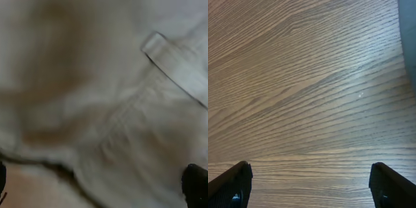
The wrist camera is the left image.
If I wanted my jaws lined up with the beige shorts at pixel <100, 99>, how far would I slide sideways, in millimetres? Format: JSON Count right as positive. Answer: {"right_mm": 5}
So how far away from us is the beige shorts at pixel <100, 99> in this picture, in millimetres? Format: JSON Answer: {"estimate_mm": 150}
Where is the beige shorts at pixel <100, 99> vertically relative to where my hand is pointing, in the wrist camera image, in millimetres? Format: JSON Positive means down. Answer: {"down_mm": -10}
